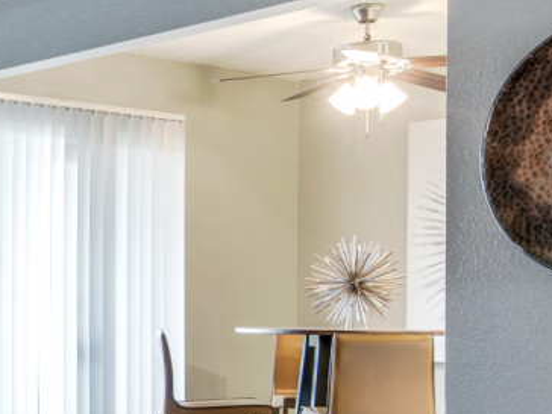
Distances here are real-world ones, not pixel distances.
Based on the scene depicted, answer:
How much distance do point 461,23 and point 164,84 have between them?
2829 mm

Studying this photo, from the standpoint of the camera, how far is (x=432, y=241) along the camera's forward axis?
628cm

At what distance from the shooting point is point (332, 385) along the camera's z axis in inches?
177

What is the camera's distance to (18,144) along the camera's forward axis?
557 centimetres

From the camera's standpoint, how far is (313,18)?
546cm

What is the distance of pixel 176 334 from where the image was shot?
6182 mm

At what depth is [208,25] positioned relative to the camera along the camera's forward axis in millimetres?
4346

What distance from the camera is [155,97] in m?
6.30

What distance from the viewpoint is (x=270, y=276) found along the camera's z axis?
22.2 feet

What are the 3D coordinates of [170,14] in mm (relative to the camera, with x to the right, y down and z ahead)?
(-339, -592, 4450)

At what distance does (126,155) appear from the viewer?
6017mm

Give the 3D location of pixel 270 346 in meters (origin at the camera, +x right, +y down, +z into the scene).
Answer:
(-0.05, 0.64, 6.67)

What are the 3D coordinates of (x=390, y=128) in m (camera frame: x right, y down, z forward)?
(0.46, -0.34, 6.53)
